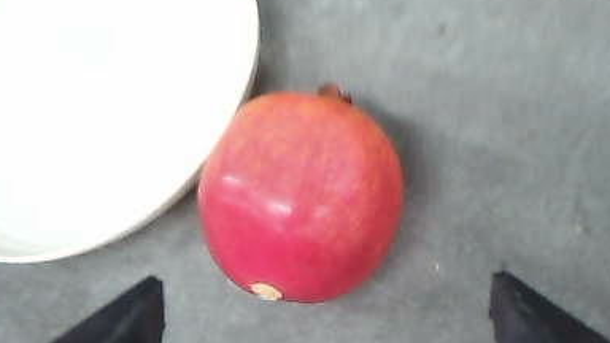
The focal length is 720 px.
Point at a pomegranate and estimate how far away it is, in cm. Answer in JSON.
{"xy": [301, 196], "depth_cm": 24.0}
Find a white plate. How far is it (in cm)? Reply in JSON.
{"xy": [83, 81], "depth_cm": 38.8}
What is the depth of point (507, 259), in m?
0.278
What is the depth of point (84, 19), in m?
0.408
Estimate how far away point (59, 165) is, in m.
0.366
